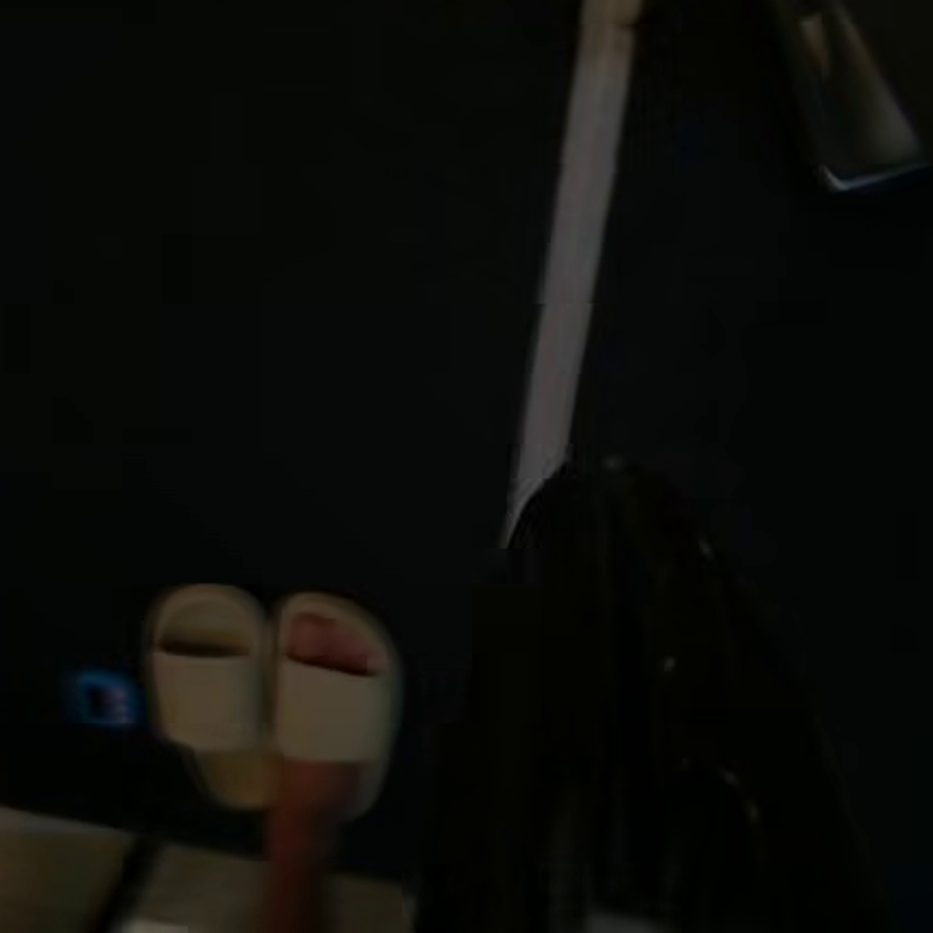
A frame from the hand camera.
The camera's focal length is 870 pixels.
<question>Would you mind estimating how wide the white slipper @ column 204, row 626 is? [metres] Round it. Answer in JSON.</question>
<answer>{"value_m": 0.09}</answer>
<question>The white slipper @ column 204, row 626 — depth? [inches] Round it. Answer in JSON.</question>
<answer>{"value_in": 27}</answer>
